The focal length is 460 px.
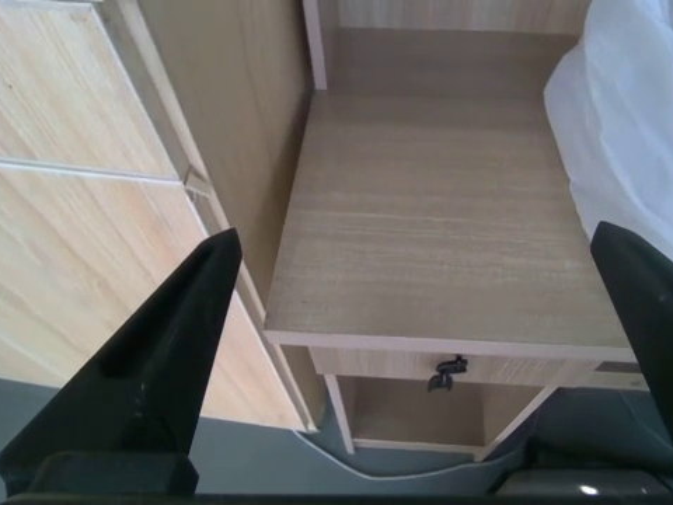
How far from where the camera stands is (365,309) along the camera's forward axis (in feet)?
1.321

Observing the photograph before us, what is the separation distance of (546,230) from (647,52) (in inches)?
6.77

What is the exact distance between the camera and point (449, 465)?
0.978 m

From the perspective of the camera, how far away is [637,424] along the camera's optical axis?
3.231 ft

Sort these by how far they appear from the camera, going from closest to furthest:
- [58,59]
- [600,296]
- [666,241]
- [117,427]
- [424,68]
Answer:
1. [117,427]
2. [58,59]
3. [666,241]
4. [600,296]
5. [424,68]

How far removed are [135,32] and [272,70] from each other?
222mm

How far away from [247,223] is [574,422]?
920 mm

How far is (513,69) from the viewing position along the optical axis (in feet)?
1.950

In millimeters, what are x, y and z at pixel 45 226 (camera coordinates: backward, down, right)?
(-445, -23, -265)

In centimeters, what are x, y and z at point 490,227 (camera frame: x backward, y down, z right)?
(-44.5, -2.3, 15.1)

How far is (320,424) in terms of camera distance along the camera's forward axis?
1.048m

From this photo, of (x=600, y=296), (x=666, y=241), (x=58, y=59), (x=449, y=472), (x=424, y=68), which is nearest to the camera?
(x=58, y=59)

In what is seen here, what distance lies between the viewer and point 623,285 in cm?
10.8

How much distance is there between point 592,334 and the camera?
0.374 metres

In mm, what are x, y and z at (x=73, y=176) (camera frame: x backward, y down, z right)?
(-371, -58, -200)

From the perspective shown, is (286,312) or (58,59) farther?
(286,312)

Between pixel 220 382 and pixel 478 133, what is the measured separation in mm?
569

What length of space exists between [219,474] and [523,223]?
875 mm

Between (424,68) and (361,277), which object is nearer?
(361,277)

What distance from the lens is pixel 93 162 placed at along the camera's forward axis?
35.3 centimetres

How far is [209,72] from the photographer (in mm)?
352

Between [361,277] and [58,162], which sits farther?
[361,277]

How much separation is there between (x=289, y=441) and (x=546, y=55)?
0.893 metres
